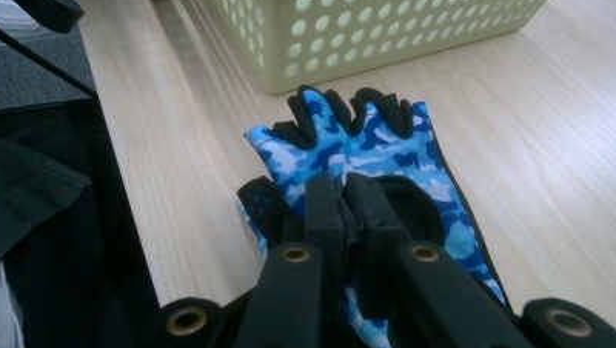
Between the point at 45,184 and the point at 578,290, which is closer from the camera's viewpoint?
the point at 578,290

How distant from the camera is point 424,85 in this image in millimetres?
259

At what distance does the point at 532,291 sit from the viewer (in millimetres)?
186

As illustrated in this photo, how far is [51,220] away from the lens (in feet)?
0.860

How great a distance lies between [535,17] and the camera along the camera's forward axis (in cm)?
33.8

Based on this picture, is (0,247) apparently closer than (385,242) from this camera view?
No

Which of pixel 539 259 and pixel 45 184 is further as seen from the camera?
pixel 45 184

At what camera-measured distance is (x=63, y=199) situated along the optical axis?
0.275 meters

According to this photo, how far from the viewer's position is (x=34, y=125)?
0.364 m

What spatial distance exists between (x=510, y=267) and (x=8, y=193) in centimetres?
36.0

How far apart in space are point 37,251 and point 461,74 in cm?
35.5

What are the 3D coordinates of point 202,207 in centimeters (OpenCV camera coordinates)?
(-5.7, 1.8, 18.1)

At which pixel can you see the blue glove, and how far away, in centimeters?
(367, 143), 13.2 centimeters

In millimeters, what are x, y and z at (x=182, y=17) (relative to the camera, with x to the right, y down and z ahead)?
(-96, -119, 255)

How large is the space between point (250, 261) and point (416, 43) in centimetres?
19.8

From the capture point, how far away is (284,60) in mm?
202

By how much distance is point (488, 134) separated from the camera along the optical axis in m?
0.244

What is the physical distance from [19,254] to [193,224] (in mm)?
166
